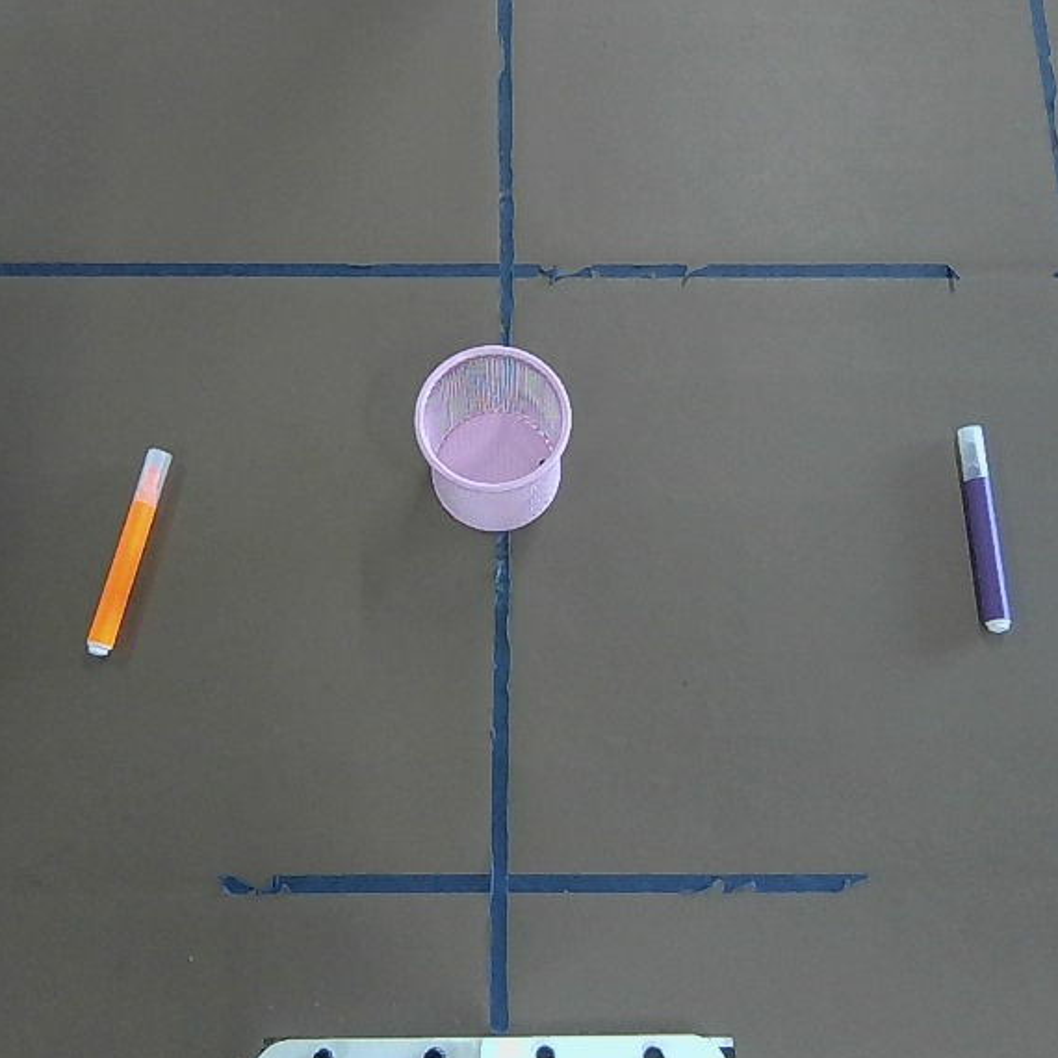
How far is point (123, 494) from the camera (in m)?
0.84
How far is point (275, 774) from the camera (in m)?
0.78
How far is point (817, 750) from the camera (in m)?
0.79
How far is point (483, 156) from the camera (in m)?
0.93
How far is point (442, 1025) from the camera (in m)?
0.73
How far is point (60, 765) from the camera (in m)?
0.78
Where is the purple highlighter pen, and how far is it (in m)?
(986, 548), 0.824 m
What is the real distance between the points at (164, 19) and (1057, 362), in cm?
68.9
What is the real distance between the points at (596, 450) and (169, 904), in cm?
37.7
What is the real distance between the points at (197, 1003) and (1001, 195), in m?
0.74
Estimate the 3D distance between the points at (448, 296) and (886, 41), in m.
0.39
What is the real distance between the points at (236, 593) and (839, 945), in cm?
41.8
